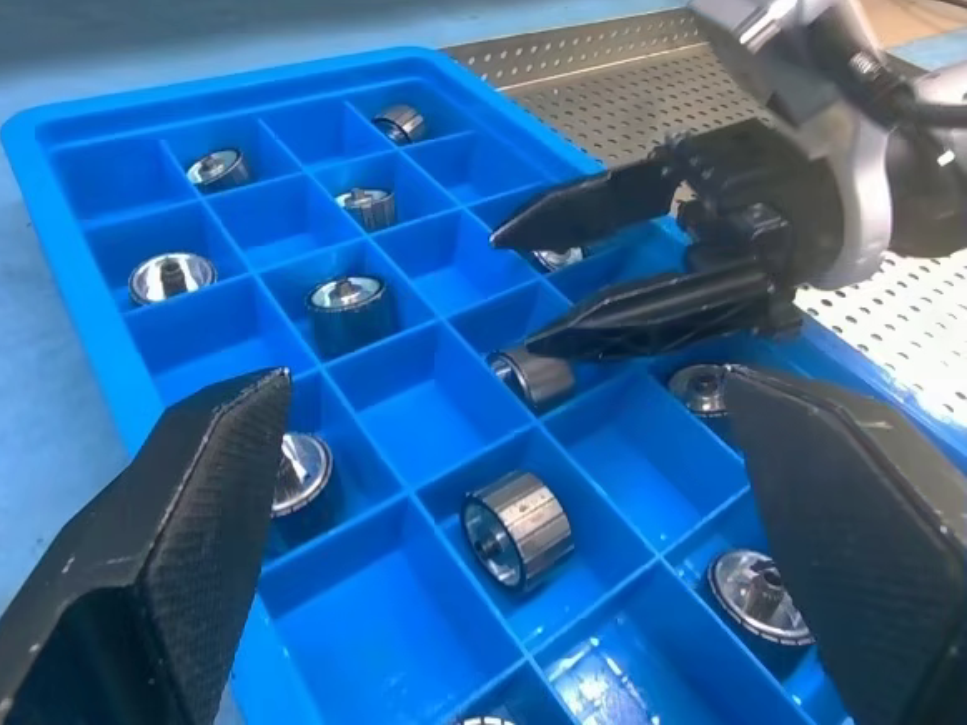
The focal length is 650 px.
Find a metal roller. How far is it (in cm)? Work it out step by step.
Position in the image: (513, 521)
Opposite edges: (488, 486), (548, 576)
Span in pixels = √((548 - 488)² + (576 - 486)²) = 108 px
Actual span ≈ 3.3 cm
Distance = focal length · actual span / span in pixels = 650 · 3.3 / 108 = 19.9 cm
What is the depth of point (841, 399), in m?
0.081
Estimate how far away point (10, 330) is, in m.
0.270
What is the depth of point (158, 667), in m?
0.063
